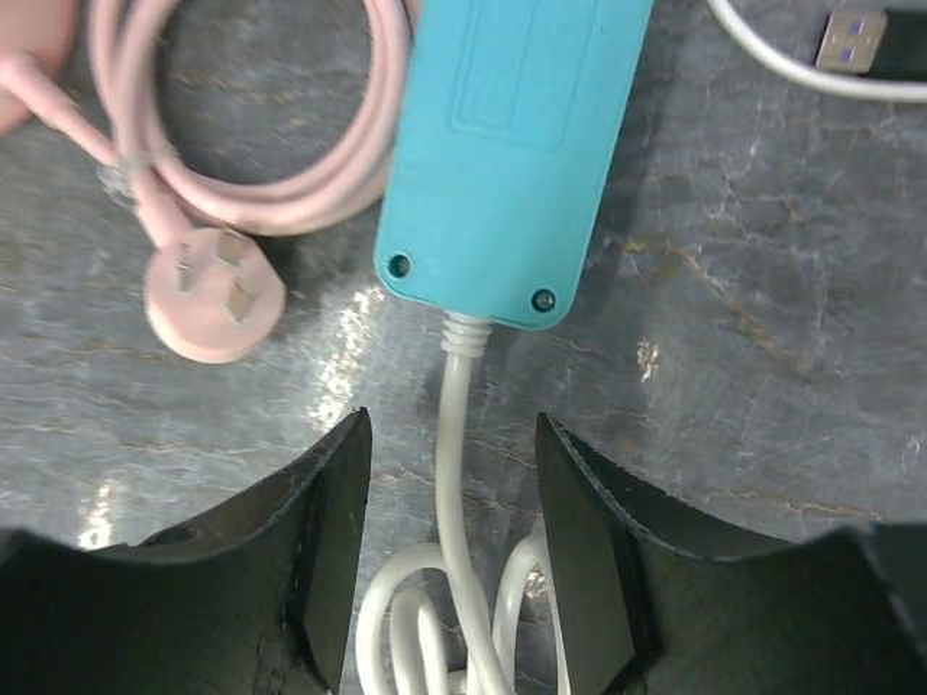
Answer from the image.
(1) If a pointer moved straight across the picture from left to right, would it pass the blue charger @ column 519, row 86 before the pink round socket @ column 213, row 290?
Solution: no
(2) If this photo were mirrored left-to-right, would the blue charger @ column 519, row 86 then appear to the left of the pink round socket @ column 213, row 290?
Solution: yes
